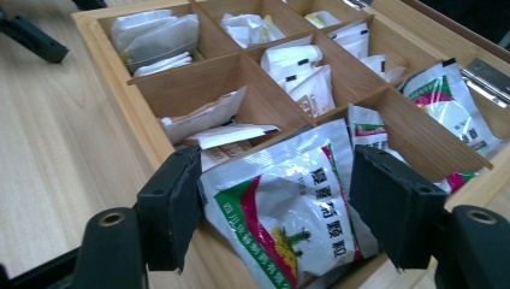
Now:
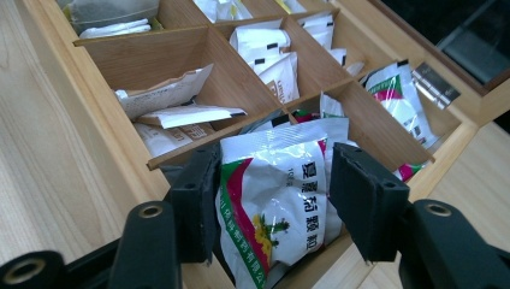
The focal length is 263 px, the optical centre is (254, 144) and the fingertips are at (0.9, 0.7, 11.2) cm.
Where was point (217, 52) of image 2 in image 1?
[249, 74]
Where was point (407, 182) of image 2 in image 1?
[457, 191]
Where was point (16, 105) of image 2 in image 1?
[90, 136]
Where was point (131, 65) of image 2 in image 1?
[175, 95]
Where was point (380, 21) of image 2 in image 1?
[420, 21]
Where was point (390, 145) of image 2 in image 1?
[437, 152]
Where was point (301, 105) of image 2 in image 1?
[332, 118]
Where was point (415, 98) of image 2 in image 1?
[468, 98]
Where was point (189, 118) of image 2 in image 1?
[225, 138]
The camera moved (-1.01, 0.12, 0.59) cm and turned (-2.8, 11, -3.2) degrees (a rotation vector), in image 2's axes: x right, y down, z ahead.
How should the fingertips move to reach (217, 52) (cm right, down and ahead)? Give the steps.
Same point in image 1: (249, 74)
Lens distortion: small
Without the rotation = (249, 74) rotated by (2.8, -11, 3.2) degrees = (202, 57)
Parallax in x = 202 - 217 = -15 px
Pixels from centre = 202 - 254 = -52 px
Depth = (focal length * move right - pixels from centre * move ahead) / parallax = (263 * (-1.01) - (-52) * 0.59) / (-15) = (-265.63 - (-30.68)) / (-15) = -234.95 / (-15) = 15.7 cm
Right of the camera = (x - centre x) * depth / focal length = (217 - 254) * 15.7 / 263 = -2.2 cm
Down from the camera = (y - centre y) * depth / focal length = (52 - 144) * 15.7 / 263 = -5.5 cm
Offset = (right, down, depth) - fingertips = (-2.2, -5.5, 15.7) - (0.9, 0.7, 11.2) = (-3.1, -6.2, 4.5) cm
Would closing now pinch that exact spot? no
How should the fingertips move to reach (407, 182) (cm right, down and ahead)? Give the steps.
Same point in image 1: (457, 191)
Lens distortion: small
Without the rotation = (457, 191) rotated by (2.8, -11, 3.2) degrees = (383, 182)
Parallax in x = 383 - 407 = -24 px
Pixels from centre = 383 - 254 = 129 px
Depth = (focal length * move right - pixels from centre * move ahead) / parallax = (263 * (-1.01) - 129 * 0.59) / (-24) = (-265.63 - 76.11) / (-24) = -341.74 / (-24) = 14.2 cm
Right of the camera = (x - centre x) * depth / focal length = (407 - 254) * 14.2 / 263 = 8.3 cm
Down from the camera = (y - centre y) * depth / focal length = (182 - 144) * 14.2 / 263 = 2.1 cm
Offset = (right, down, depth) - fingertips = (8.3, 2.1, 14.2) - (0.9, 0.7, 11.2) = (7.4, 1.4, 3.0) cm
Would closing now pinch that exact spot? no
